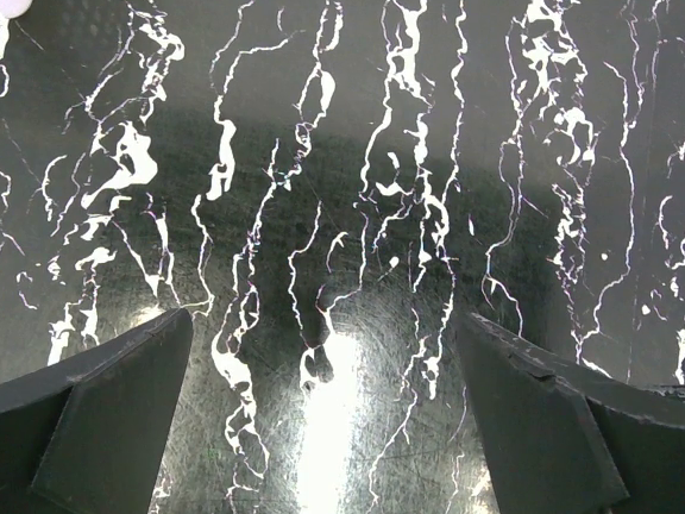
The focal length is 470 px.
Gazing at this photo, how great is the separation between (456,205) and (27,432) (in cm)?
28.3

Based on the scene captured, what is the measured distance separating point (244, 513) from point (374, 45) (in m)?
0.310

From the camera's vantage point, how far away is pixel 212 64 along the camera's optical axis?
0.295 metres

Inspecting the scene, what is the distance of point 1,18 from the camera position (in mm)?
272

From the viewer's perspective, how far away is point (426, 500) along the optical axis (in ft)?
0.946

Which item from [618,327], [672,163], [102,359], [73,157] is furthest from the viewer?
[672,163]

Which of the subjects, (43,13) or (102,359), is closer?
(102,359)

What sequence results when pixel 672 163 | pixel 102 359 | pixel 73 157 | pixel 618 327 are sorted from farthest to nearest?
pixel 672 163
pixel 618 327
pixel 73 157
pixel 102 359

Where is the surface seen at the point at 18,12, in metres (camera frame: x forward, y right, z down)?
(0.267, -0.190, -0.143)

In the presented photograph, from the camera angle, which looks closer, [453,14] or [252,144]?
[252,144]

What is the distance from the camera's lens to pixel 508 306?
0.313m

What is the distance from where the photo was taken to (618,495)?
0.225 ft

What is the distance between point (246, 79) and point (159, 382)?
0.758 ft

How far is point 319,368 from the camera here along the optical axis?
285 mm

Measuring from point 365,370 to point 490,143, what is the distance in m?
0.177

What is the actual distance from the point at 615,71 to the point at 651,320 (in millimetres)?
185

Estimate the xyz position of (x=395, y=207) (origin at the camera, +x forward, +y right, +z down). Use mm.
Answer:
(307, 35, -32)

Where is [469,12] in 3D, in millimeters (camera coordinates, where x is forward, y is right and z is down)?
(334, 90, -174)

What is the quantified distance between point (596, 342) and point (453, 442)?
12.3 cm

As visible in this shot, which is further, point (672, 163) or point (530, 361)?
point (672, 163)

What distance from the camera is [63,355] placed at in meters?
0.259

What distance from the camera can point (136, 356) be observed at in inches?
4.16

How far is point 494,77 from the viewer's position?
332 mm
